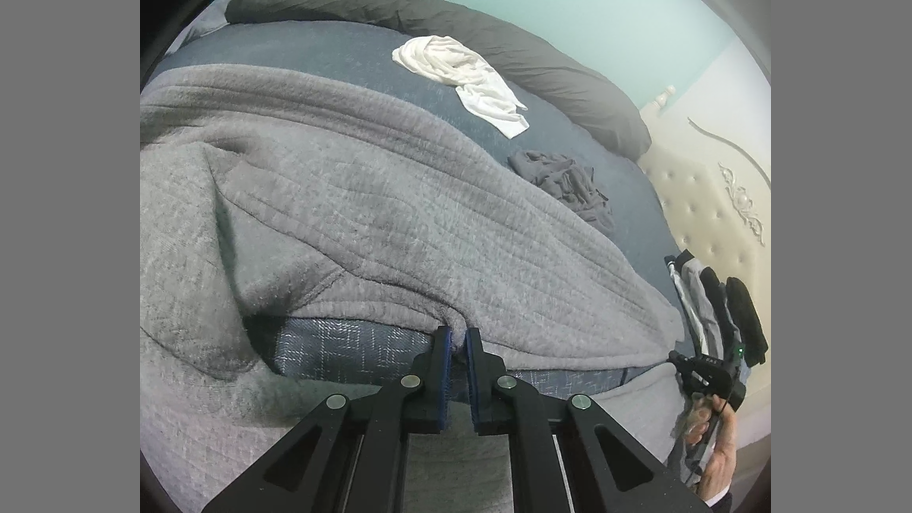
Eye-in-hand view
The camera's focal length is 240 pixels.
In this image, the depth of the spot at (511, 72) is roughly 0.561 meters.
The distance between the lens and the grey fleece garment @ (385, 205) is 0.132 meters.
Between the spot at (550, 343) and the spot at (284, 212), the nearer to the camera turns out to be the spot at (284, 212).
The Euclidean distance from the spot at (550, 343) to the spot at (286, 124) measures 0.262 meters.
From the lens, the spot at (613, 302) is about 0.234 meters away.
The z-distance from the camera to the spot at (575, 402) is 0.064 meters.
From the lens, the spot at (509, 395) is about 0.071 meters away.
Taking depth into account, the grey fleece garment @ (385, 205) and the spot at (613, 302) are 0.253 meters apart.
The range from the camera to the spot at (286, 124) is 0.129 meters.
